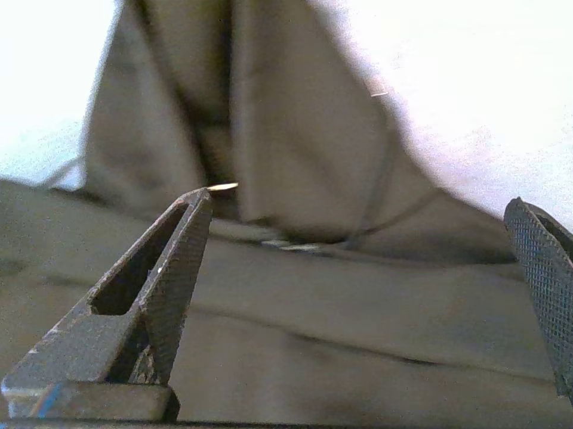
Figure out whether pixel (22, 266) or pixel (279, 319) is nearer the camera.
pixel (279, 319)
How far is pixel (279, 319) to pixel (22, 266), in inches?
7.7 in
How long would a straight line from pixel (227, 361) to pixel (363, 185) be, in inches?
5.6 in
